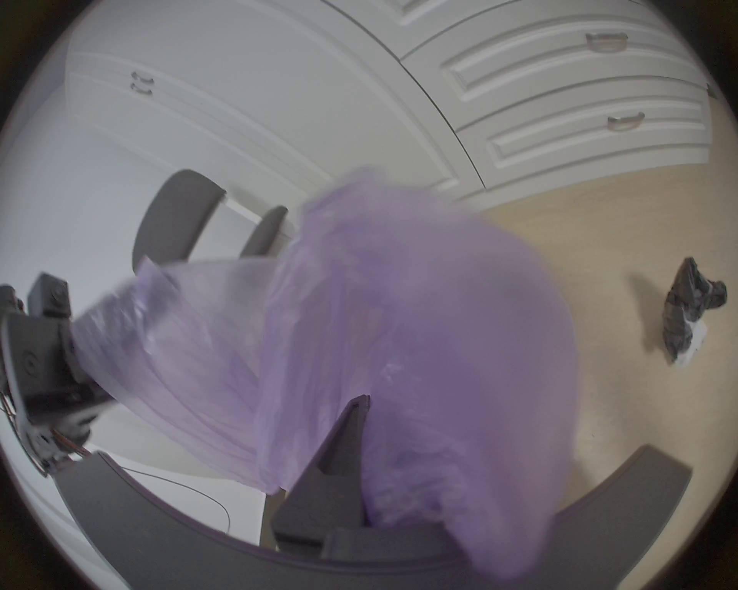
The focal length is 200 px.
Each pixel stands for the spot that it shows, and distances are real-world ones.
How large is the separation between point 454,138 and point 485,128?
0.070 metres

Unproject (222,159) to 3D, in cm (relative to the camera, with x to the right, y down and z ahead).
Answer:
(-47.4, -44.3, 47.3)

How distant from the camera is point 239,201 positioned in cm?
66.6

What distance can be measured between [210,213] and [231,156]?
19.4 centimetres

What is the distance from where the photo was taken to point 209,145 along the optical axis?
16.42 inches

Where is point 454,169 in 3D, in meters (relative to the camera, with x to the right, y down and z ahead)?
(0.213, -0.312, 0.417)

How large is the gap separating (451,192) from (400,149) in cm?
18.4

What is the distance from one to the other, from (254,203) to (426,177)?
635 mm

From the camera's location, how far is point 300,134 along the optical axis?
39.7cm

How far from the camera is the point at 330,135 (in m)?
0.394

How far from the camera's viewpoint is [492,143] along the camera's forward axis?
1.068 ft

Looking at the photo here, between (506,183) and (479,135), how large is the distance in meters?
0.158

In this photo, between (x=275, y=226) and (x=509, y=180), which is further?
(x=509, y=180)

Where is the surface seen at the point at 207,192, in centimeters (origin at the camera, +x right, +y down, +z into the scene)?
(-48.1, -30.9, 45.0)

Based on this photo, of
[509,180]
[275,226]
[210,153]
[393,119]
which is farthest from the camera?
[210,153]

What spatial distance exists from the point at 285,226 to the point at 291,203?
1.436ft

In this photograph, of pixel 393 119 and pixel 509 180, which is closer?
pixel 393 119

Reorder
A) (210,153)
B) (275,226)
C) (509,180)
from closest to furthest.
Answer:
1. (275,226)
2. (509,180)
3. (210,153)

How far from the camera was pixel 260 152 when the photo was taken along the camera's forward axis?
45.3 centimetres

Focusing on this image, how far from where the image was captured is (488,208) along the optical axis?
19.86 inches

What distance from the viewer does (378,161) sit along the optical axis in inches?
17.65

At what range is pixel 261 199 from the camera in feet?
2.128

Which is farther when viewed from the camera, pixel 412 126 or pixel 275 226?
pixel 412 126
